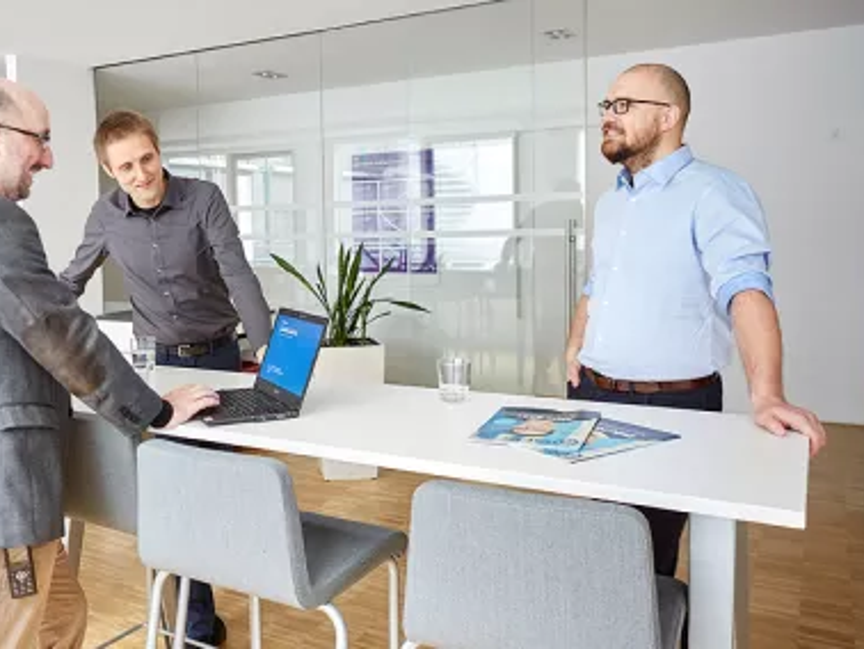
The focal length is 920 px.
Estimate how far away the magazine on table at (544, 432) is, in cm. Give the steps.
Edge pixels: (480, 425), (591, 433)
Real size: about 21.6 cm
Size in the image = sqrt((591 - 480)^2 + (433 - 425)^2) = 111 px
Distance = focal length * real size / size in the image = 920 * 21.6 / 111 = 179.0 cm
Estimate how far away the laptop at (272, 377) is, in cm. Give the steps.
Edge pixels: (315, 314), (231, 424)
Real size: about 30.8 cm
Size in the image = sqrt((315 - 231)^2 + (424 - 314)^2) = 138 px
Distance = focal length * real size / size in the image = 920 * 30.8 / 138 = 205.3 cm
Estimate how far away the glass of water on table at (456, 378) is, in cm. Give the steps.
Edge pixels: (454, 355), (454, 402)
Real size: about 10.8 cm
Size in the image = 402 - 355 = 47 px
Distance = focal length * real size / size in the image = 920 * 10.8 / 47 = 211.4 cm
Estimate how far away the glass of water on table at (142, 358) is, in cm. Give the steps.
Edge pixels: (147, 336), (147, 381)
Real size: about 11.5 cm
Size in the image = 381 - 336 = 45 px
Distance = focal length * real size / size in the image = 920 * 11.5 / 45 = 235.1 cm
